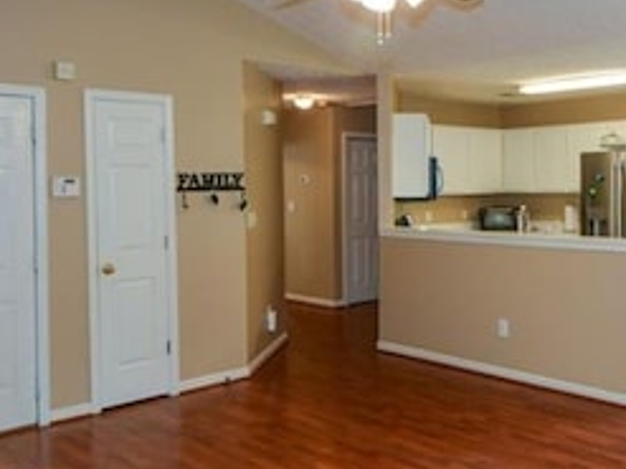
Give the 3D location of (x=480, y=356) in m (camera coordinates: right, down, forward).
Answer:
(1.30, 0.92, 5.50)

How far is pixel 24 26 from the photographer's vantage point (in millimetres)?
4727

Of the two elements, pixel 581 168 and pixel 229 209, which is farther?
pixel 581 168

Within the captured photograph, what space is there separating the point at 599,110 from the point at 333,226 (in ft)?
10.6

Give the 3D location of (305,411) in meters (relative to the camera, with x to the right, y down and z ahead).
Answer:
(0.00, 1.12, 4.87)

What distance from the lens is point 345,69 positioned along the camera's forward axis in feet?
20.0

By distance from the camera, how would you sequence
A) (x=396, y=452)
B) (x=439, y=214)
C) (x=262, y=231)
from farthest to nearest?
1. (x=439, y=214)
2. (x=262, y=231)
3. (x=396, y=452)

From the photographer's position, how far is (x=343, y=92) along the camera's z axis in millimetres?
7193

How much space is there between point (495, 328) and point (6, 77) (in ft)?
11.8

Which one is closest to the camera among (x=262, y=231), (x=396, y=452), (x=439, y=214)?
(x=396, y=452)

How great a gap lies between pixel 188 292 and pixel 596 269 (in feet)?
9.40

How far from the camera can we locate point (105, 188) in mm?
5103

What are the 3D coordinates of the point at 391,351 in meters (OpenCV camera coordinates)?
(0.70, 0.97, 6.25)

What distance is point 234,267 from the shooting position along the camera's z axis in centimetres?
569

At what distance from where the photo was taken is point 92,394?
514 centimetres

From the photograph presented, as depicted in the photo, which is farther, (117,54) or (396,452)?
(117,54)

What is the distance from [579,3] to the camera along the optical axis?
4083 mm

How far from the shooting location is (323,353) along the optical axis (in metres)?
6.42

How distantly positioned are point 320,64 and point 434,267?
1.89 meters

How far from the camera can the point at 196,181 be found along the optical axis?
17.9 feet

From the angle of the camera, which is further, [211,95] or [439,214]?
[439,214]

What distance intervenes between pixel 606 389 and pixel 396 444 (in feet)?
4.94

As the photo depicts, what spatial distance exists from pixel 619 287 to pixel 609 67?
2028mm
